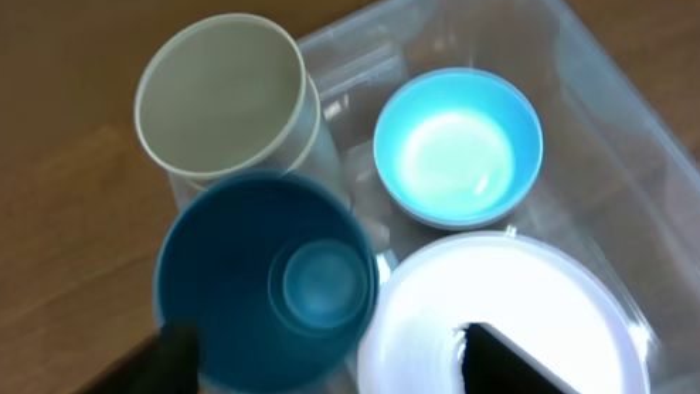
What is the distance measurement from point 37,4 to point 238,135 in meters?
0.192

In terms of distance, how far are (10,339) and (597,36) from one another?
621mm

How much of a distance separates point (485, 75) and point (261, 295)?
229 millimetres

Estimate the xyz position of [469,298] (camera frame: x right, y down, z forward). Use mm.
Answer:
(89, 75, 349)

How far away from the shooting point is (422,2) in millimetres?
305

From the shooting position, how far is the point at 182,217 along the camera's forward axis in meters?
0.188

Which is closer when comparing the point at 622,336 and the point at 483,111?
the point at 622,336

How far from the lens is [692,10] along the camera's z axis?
40.8 centimetres

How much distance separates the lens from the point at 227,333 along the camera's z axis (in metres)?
0.231

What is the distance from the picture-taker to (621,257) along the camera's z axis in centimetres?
36.1

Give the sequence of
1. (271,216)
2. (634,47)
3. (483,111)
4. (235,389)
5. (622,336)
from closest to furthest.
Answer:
(235,389), (271,216), (622,336), (483,111), (634,47)

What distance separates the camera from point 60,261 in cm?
45.0

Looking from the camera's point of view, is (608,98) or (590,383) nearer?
(608,98)

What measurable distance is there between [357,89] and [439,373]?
219 millimetres

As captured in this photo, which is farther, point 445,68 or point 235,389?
point 445,68

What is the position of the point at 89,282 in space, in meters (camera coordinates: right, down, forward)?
(-0.251, 0.082, 0.437)

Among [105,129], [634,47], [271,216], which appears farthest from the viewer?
[105,129]

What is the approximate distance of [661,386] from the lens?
0.331 meters

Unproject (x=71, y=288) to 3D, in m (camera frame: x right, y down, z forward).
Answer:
(-0.270, 0.088, 0.438)

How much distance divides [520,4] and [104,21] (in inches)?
12.94

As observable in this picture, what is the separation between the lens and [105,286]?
43.2 centimetres

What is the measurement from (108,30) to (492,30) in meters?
0.317

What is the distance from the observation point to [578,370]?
324 millimetres
